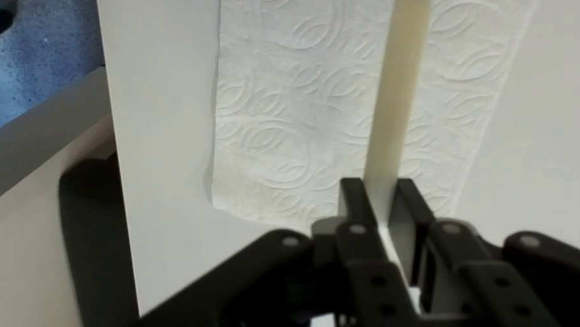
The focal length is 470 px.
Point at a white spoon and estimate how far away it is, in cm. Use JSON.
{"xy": [399, 97], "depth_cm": 15.0}
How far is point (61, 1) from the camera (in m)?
1.081
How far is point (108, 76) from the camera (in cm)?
33.8
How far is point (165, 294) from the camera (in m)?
0.460
